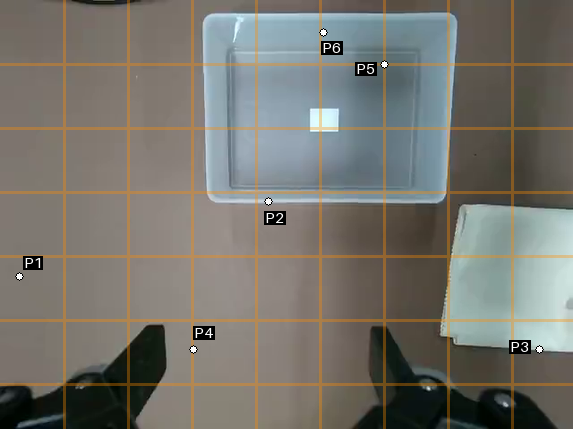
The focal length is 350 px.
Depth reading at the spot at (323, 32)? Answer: 48.0 centimeters.
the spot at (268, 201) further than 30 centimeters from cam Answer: Yes.
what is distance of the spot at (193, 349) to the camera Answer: 61.0 centimeters.
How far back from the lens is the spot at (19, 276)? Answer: 59.6 centimeters.
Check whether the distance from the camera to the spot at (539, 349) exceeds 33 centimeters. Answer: Yes.
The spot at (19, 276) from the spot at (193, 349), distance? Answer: 32.8 centimeters.
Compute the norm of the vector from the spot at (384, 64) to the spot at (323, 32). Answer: 11.9 centimeters.
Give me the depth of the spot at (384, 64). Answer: 54.0 centimeters.
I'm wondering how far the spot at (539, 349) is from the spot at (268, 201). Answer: 52.9 centimeters.
